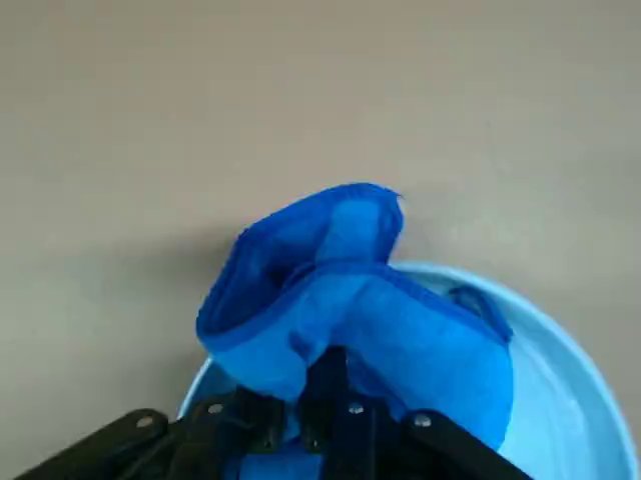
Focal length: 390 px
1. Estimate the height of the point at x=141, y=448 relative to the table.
It's 4.2 in up.
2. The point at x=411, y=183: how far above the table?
It's 0.0 in up.
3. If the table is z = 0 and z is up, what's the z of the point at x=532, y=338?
It's 0.6 in up.
